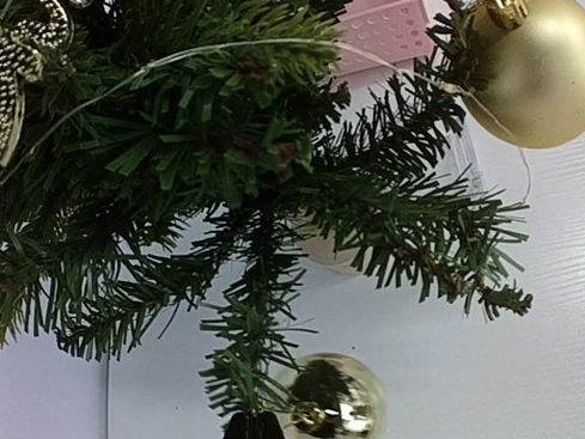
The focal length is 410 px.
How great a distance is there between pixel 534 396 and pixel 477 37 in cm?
26.1

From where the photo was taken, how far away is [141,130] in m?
0.076

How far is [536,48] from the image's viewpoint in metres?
0.098

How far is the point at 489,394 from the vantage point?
26.2 cm

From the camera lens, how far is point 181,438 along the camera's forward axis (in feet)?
1.226

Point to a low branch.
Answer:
(250,347)

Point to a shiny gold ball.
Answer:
(339, 414)

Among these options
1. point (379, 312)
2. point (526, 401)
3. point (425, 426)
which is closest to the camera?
point (526, 401)

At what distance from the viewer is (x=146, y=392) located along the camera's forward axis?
16.24 inches

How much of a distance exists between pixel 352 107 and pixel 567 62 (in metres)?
0.305

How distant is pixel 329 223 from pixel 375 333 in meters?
0.209

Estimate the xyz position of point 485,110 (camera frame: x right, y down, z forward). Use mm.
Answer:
(62, -34, 117)

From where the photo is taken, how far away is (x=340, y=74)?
0.404 m

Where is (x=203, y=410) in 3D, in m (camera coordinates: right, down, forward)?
(-0.086, 0.193, 0.372)

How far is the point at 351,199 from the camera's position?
0.461 ft

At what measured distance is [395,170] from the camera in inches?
6.31

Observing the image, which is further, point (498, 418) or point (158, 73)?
point (498, 418)

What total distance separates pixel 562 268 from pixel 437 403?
0.459 feet

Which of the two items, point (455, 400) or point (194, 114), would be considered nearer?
point (194, 114)
